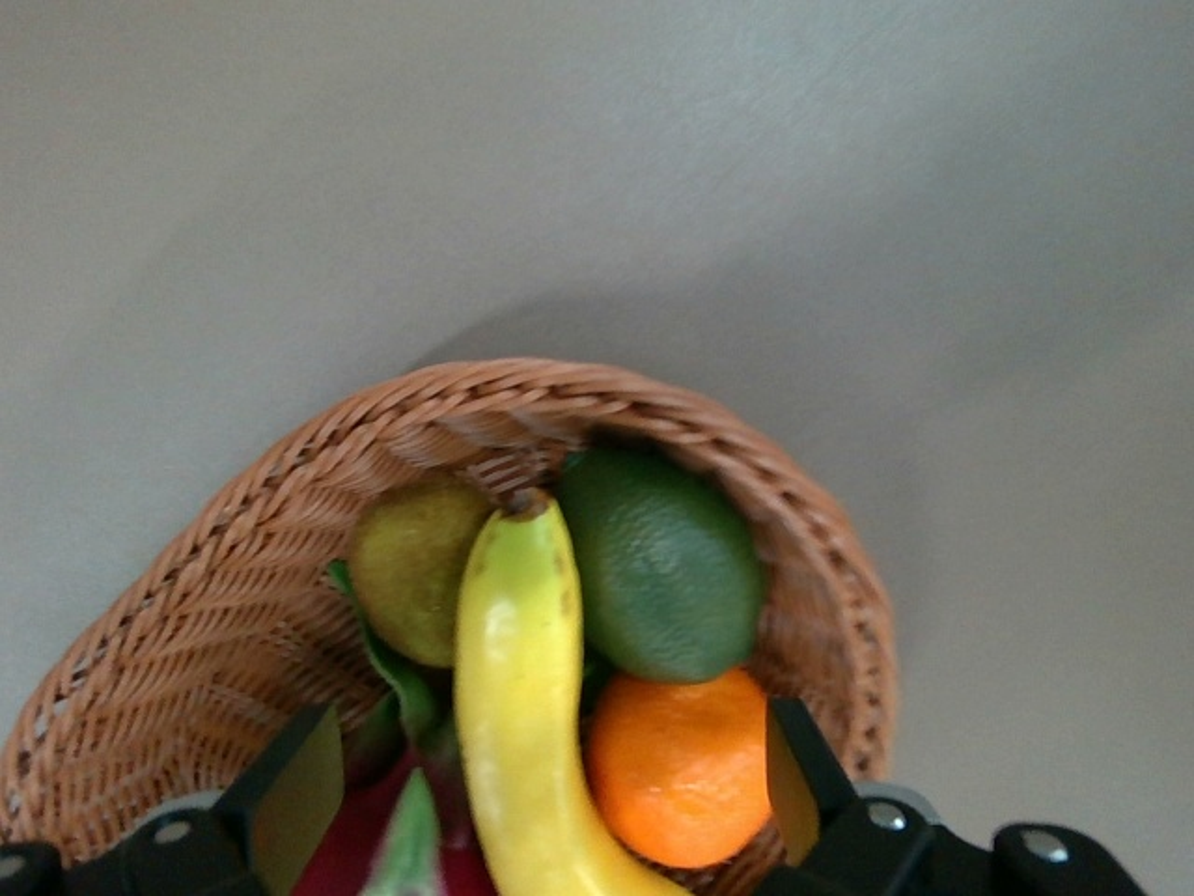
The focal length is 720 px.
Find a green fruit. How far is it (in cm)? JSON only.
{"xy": [674, 579], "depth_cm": 21.7}
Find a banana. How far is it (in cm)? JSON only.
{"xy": [545, 839], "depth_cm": 21.7}
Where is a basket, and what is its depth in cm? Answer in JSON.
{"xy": [234, 633], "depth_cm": 27.6}
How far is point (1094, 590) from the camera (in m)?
0.299
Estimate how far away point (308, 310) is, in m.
0.273
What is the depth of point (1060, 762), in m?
0.319
